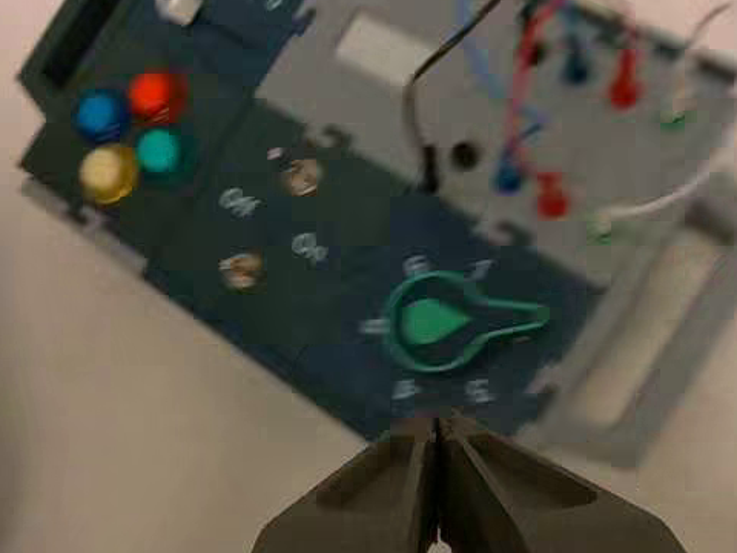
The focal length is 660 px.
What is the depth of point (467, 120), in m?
0.303
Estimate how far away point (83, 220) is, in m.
0.352
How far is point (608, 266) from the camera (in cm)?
27.5
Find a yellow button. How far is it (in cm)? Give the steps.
Pixel: (111, 169)
Edges: (80, 182), (136, 167)
Size in the image = sqrt((136 - 80)^2 + (182 - 167)^2) = 58 px
Actual size: about 3.2 cm
Depth = focal length * actual size / size in the image = 660 * 3.2 / 58 = 36.4 cm
